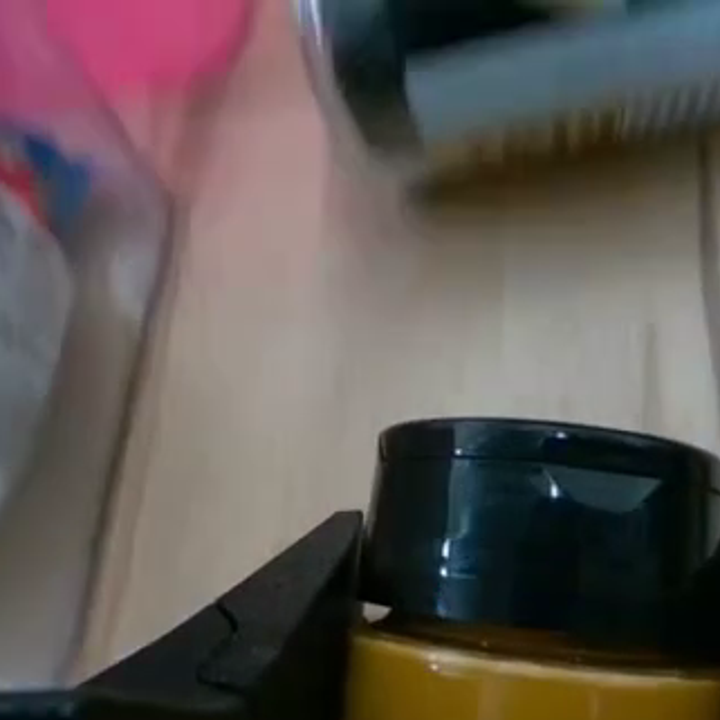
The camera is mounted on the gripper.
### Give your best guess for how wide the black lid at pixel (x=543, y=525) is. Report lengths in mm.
21 millimeters

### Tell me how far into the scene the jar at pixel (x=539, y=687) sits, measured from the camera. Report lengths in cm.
6.7 centimeters

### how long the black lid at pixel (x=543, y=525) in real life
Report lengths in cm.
3.9 centimeters

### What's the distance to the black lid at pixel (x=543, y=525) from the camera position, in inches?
3.0 inches

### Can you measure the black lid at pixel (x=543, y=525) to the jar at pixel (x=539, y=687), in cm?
1.6 centimeters

